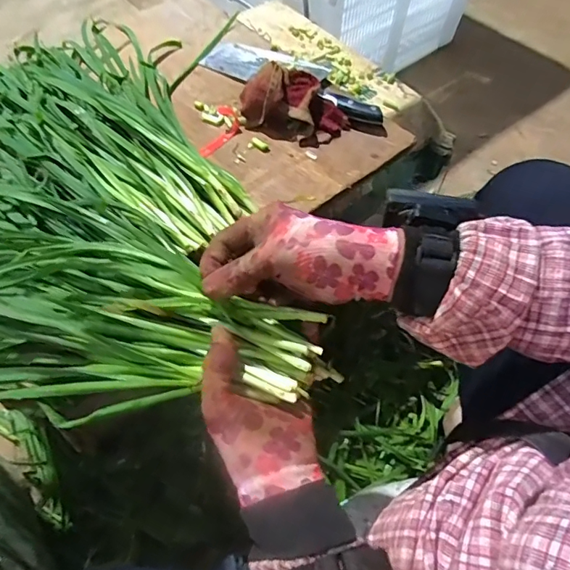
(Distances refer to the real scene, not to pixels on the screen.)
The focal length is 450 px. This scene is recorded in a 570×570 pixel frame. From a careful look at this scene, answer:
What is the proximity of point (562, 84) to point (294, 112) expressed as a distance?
111.4cm

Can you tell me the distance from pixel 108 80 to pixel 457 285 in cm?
54.5

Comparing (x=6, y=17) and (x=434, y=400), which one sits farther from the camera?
(x=6, y=17)

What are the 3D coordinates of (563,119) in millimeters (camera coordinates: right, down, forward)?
(722, -429, 1177)

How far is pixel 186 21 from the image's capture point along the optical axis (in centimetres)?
73.1

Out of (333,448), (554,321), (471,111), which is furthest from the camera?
(471,111)

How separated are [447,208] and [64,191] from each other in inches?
14.84

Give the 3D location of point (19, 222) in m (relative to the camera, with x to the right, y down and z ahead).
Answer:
(-0.269, -0.064, 0.462)

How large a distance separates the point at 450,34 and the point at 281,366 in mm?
1351

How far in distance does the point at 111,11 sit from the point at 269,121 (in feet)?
4.593

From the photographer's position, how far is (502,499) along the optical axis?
0.305 metres

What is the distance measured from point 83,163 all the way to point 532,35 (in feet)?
4.948

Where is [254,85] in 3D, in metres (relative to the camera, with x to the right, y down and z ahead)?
(-0.038, -0.244, 0.556)

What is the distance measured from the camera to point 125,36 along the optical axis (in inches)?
27.56

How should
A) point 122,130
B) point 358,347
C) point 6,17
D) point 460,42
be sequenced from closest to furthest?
point 122,130, point 358,347, point 460,42, point 6,17

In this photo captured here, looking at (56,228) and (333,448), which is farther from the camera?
(333,448)

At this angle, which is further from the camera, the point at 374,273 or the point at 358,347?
the point at 358,347

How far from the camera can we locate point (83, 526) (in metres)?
0.625

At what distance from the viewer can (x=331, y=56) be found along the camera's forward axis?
695mm

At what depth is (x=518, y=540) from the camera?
0.246m

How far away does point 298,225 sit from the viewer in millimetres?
323

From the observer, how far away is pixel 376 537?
0.373 meters

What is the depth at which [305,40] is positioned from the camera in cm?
71.9
